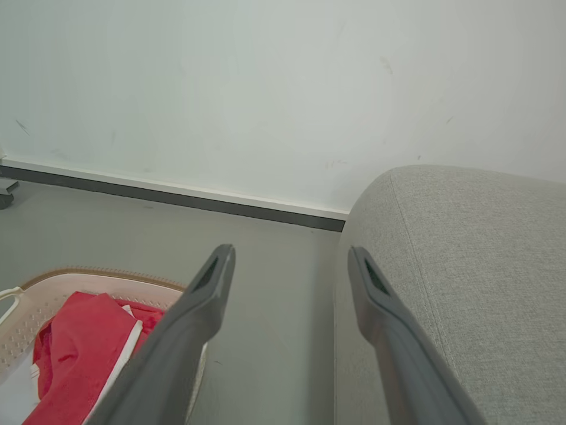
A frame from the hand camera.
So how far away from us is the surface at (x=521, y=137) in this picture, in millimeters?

598 mm

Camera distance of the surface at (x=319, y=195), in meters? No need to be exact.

0.76 m

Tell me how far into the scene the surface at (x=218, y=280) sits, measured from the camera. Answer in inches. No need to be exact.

4 in

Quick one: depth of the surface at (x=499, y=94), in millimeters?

563 mm

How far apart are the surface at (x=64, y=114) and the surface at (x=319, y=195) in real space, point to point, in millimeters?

676 mm

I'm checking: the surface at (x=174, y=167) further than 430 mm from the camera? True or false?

true

